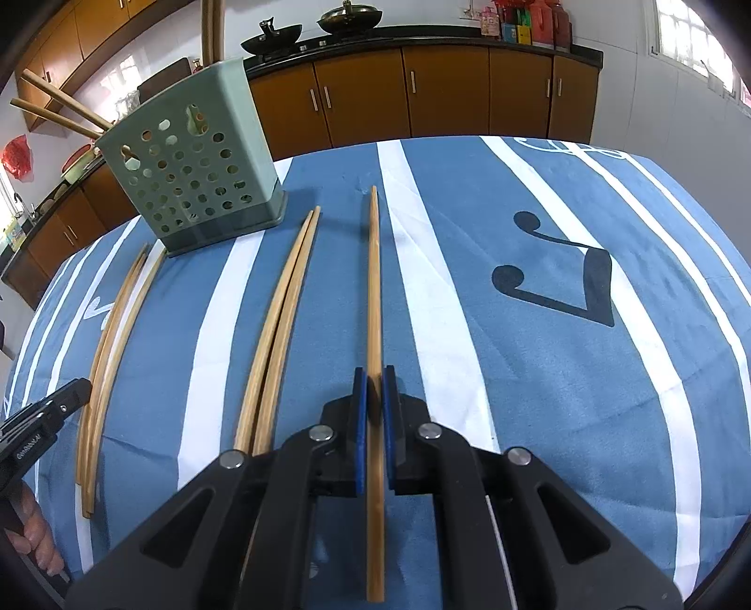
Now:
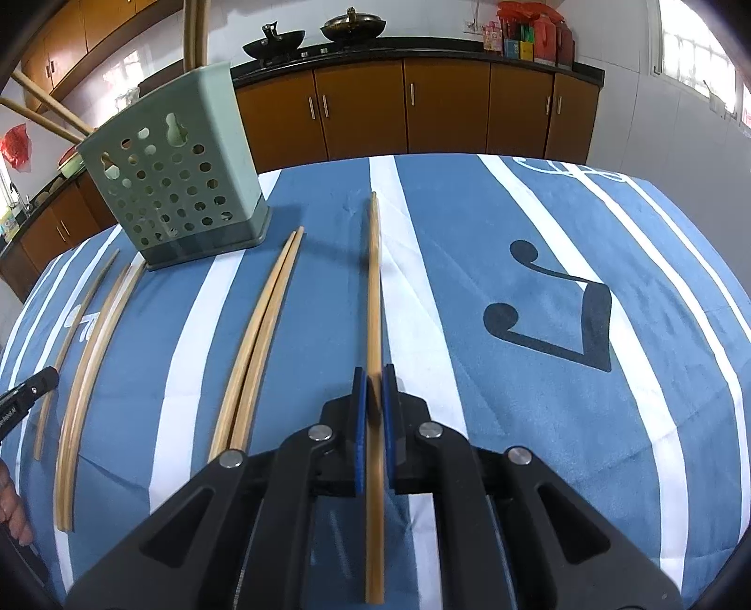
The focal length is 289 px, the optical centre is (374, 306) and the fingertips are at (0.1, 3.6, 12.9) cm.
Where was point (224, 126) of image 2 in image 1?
[242, 115]
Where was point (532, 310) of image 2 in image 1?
[536, 271]
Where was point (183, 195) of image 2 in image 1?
[204, 182]
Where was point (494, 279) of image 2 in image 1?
[499, 245]
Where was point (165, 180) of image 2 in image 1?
[186, 168]
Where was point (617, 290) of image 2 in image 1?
[617, 255]
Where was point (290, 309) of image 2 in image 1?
[312, 278]
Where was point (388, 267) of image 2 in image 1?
[401, 237]
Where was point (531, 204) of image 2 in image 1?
[532, 179]
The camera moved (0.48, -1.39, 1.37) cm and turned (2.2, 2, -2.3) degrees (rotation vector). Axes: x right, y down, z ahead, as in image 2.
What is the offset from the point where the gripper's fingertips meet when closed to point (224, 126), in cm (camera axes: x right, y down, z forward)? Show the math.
Same point in image 1: (242, 115)
Lens distortion: too large to triangulate
Estimated depth ≈ 14.2 cm
Right of the camera ≈ -9.7 cm
Down from the camera ≈ -11.6 cm
Offset = (right, down, depth) - fingertips = (-9.7, -11.6, 14.2) - (0.1, 3.6, 12.9) = (-9.8, -15.2, 1.3) cm
Between the fingers? no
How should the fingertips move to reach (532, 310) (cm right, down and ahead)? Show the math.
Same point in image 1: (536, 271)
Lens distortion: too large to triangulate
Estimated depth ≈ 14.9 cm
Right of the camera ≈ 9.1 cm
Down from the camera ≈ 0.3 cm
Offset = (right, down, depth) - fingertips = (9.1, 0.3, 14.9) - (0.1, 3.6, 12.9) = (9.0, -3.3, 2.0) cm
Between the fingers? no
